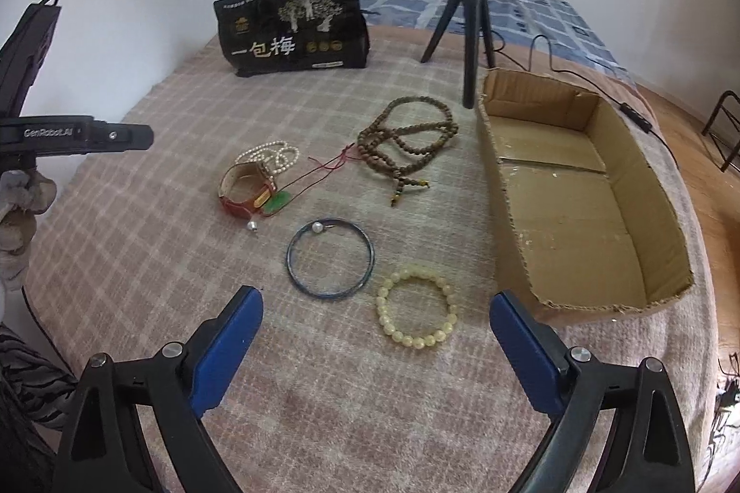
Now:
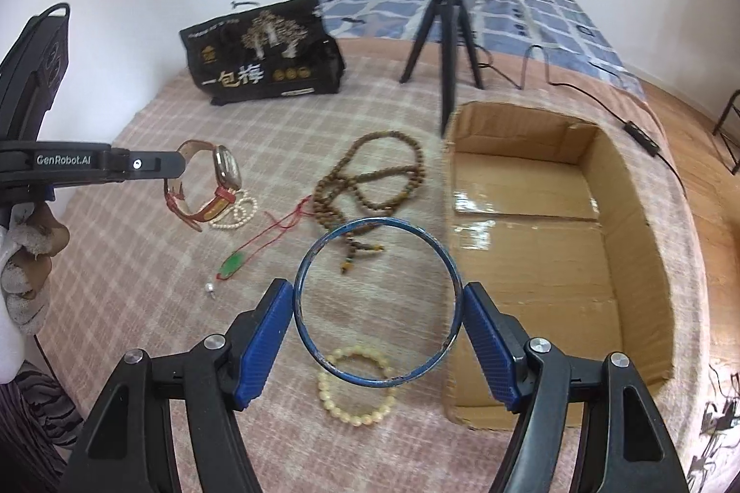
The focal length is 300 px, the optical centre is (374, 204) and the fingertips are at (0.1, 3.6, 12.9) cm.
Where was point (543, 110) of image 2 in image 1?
[554, 79]
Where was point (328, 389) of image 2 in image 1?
[387, 312]
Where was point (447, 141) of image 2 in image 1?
[480, 98]
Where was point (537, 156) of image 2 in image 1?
[549, 121]
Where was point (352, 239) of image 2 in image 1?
[399, 177]
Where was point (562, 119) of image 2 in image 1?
[570, 88]
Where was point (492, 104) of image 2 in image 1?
[512, 72]
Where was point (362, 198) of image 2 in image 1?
[403, 145]
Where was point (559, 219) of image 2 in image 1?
[574, 168]
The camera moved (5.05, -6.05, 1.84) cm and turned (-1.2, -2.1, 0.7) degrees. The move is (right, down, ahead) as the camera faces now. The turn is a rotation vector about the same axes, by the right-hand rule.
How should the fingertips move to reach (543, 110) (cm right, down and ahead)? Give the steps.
Match in image 1: (554, 79)
Lens distortion: too large to triangulate
Estimated depth: about 24.7 cm
Right of the camera: about 16.5 cm
Down from the camera: about -9.2 cm
Offset = (right, down, depth) - fingertips = (16.5, -9.2, 24.7) - (0.1, 3.6, 12.9) = (16.4, -12.8, 11.8) cm
Between the fingers? no
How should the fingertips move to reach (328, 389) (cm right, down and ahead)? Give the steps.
Match in image 1: (387, 312)
Lens distortion: too large to triangulate
Estimated depth: about 18.4 cm
Right of the camera: about -3.3 cm
Down from the camera: about 13.3 cm
Offset = (right, down, depth) - fingertips = (-3.3, 13.3, 18.4) - (0.1, 3.6, 12.9) = (-3.4, 9.7, 5.5) cm
Between the fingers? no
